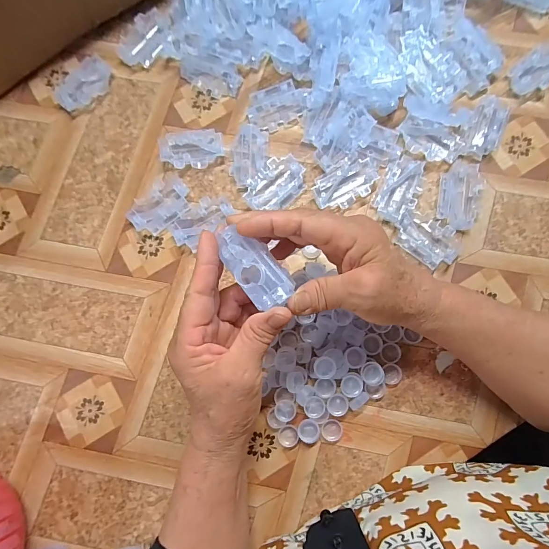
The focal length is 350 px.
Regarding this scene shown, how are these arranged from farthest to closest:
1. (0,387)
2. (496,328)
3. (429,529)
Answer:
(0,387) → (496,328) → (429,529)

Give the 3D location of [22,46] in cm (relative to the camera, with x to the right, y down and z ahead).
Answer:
(-27.4, -24.7, 47.0)

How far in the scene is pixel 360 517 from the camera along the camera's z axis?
0.230 meters

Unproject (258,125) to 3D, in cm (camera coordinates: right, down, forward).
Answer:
(-1.2, -15.8, 41.8)

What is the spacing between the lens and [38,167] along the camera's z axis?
447 mm

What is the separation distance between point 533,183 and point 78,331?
502 millimetres

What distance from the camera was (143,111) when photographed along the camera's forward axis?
1.470ft

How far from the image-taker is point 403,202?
363 millimetres

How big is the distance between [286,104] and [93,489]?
44.5cm

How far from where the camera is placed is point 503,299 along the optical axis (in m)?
0.327

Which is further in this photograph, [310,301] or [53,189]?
[53,189]

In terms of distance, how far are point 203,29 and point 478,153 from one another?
1.071 feet

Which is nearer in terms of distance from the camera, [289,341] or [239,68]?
[289,341]

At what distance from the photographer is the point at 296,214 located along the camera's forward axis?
24.8cm

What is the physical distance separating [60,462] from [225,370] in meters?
0.240

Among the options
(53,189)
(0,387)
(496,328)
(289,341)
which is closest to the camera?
(496,328)

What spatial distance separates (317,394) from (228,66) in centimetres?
37.2

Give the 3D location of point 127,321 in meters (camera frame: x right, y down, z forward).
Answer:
(-0.148, 0.053, 0.382)

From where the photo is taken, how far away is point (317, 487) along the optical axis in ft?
1.001

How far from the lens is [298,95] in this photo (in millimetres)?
412

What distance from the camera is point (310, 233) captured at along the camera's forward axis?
24.9 centimetres

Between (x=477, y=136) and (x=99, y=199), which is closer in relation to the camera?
(x=477, y=136)

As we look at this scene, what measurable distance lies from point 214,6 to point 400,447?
52.1cm
